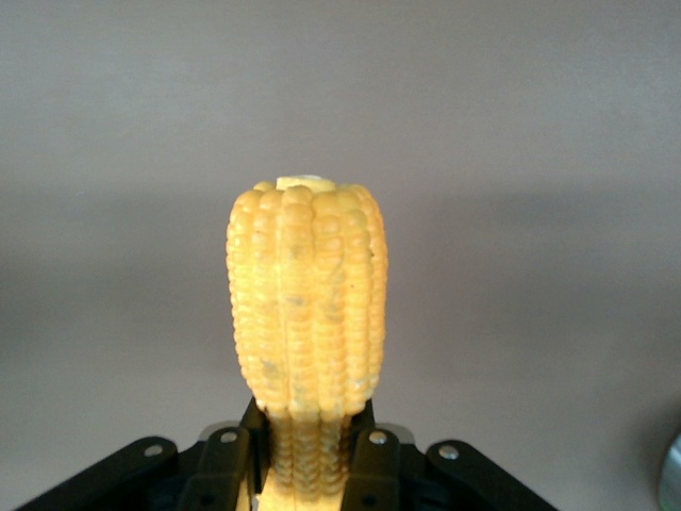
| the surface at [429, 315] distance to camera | 37.0 centimeters |
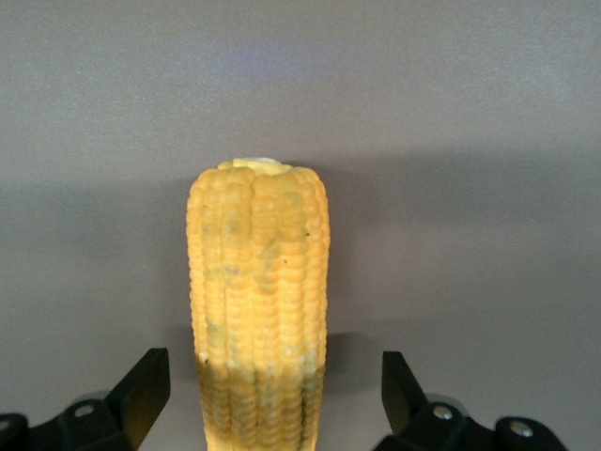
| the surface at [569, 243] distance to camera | 15.5 centimeters |
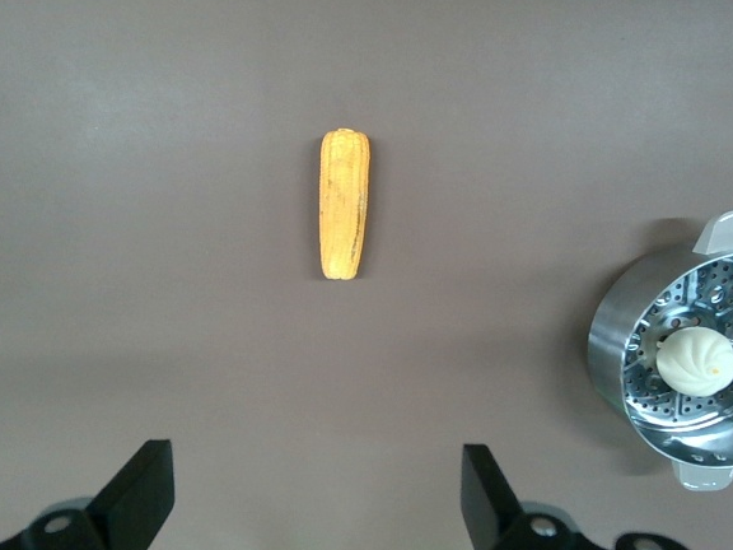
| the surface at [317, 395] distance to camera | 59.2 centimeters |
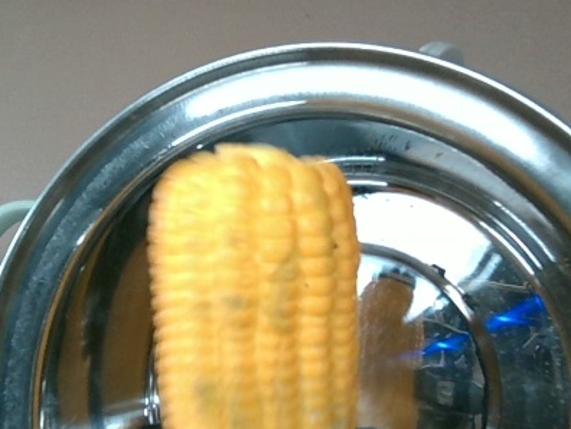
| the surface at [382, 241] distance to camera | 23.5 centimeters |
